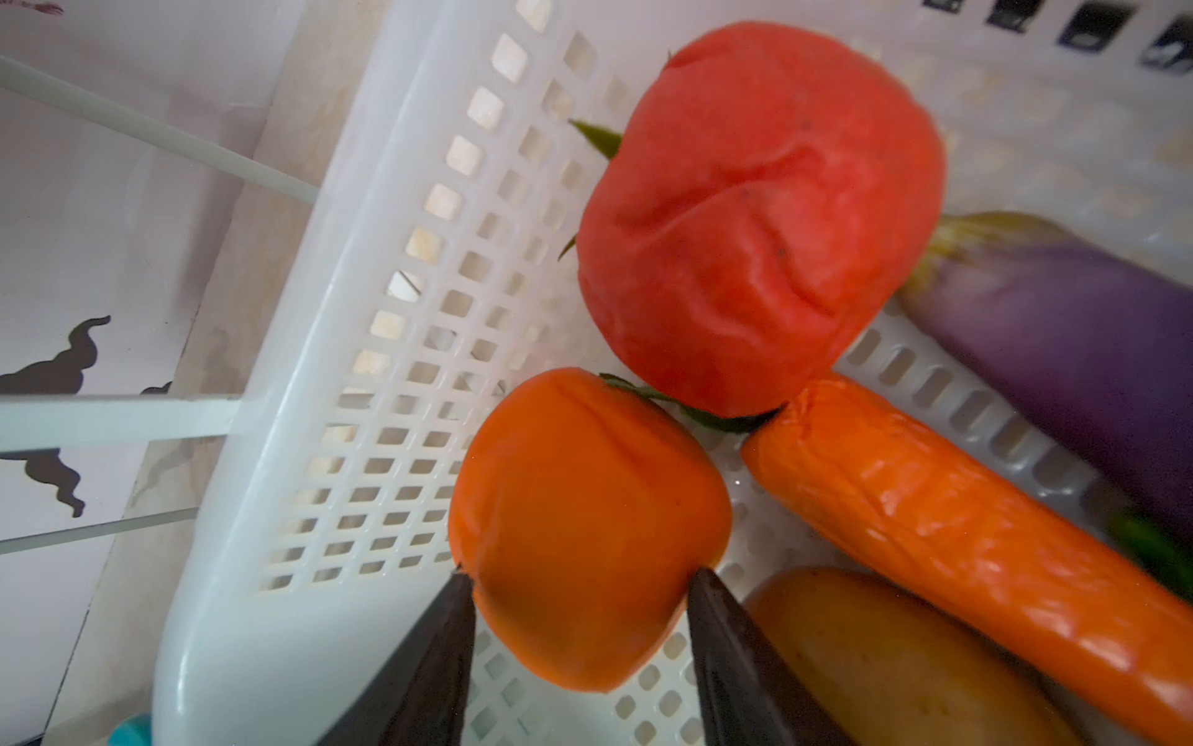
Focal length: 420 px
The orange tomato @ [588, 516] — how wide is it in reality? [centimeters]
6
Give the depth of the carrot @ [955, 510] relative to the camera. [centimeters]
8
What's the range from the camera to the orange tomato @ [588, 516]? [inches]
3
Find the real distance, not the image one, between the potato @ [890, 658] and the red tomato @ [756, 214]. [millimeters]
85
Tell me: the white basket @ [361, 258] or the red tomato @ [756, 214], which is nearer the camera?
red tomato
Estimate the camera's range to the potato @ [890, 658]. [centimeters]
8
